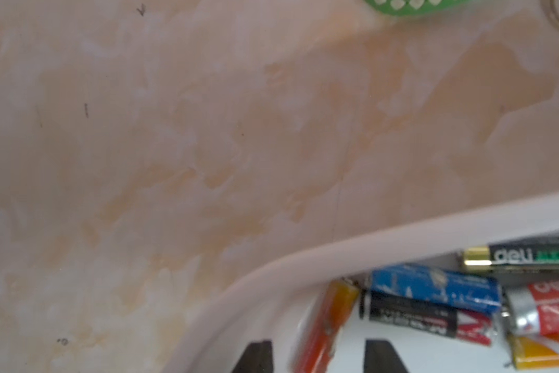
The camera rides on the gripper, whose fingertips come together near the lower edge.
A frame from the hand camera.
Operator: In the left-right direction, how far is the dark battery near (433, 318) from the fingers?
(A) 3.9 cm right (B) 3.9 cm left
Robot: A
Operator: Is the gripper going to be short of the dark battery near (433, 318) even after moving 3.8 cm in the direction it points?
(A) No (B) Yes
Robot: A
